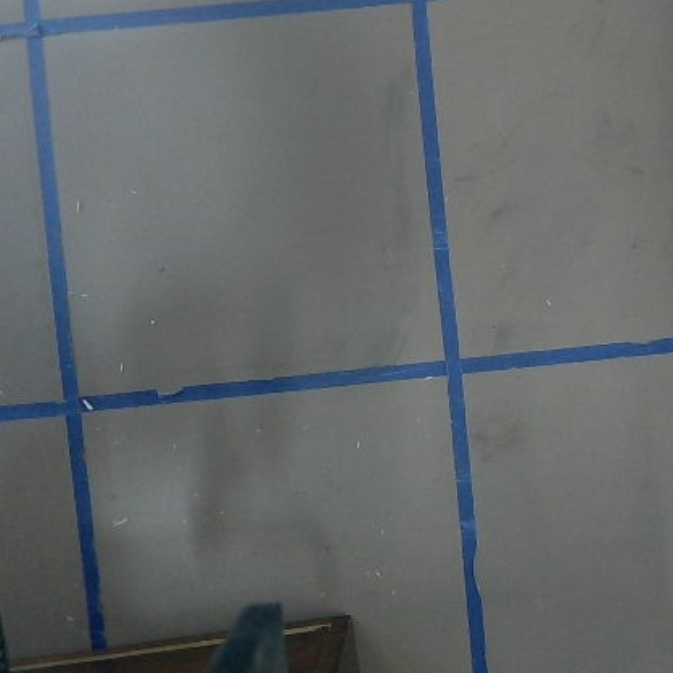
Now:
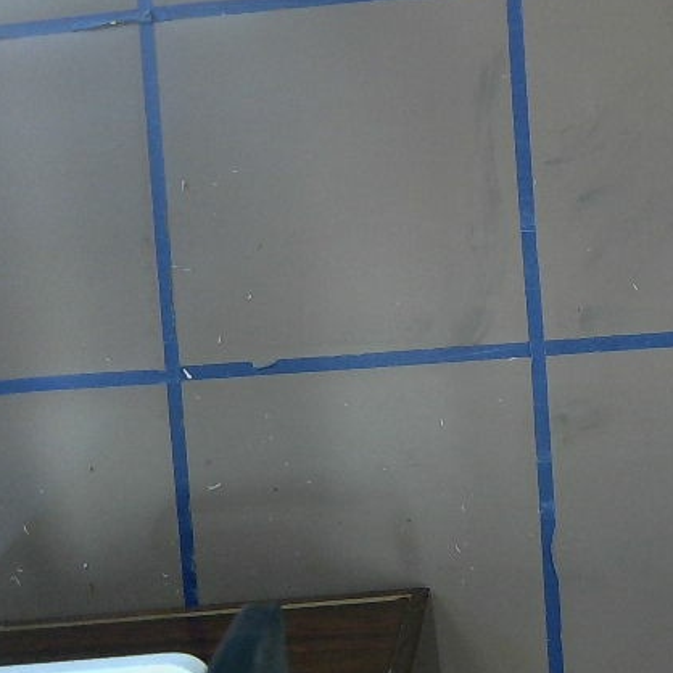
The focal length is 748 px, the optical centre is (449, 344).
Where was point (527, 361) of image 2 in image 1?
[443, 380]
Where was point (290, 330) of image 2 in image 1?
[197, 356]
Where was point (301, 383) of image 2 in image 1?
[210, 411]
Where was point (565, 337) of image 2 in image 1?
[481, 354]
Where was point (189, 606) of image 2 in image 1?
[96, 649]
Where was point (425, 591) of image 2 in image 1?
[346, 619]
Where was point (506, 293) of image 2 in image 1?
[420, 312]
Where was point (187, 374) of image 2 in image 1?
[87, 405]
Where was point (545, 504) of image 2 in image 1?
[465, 524]
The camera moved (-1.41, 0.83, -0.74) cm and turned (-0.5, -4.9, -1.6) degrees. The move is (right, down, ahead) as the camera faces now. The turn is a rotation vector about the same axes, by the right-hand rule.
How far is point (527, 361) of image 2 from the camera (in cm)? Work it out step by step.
Match in image 1: (443, 380)
Lens distortion: small
Without the rotation = (443, 380) rotated by (0.5, 4.9, 1.6) degrees = (506, 374)
Parallax in x = 506 − 527 = -21 px
Pixels from centre = 506 − 449 = 57 px
Depth = (focal length × move right − pixels from centre × move ahead) ÷ parallax = (748 × (-1.41) − 57 × (-0.74)) ÷ (-21) = (-1054.68 − (-42.18)) ÷ (-21) = -1012.5 ÷ (-21) = 48.2 cm
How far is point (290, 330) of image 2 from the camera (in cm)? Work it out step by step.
Match in image 1: (197, 356)
Lens distortion: small
Without the rotation = (197, 356) rotated by (0.5, 4.9, 1.6) degrees = (266, 343)
Parallax in x = 266 − 290 = -24 px
Pixels from centre = 266 − 449 = -183 px
Depth = (focal length × move right − pixels from centre × move ahead) ÷ parallax = (748 × (-1.41) − (-183) × (-0.74)) ÷ (-24) = (-1054.68 − 135.42) ÷ (-24) = -1190.1 ÷ (-24) = 49.6 cm
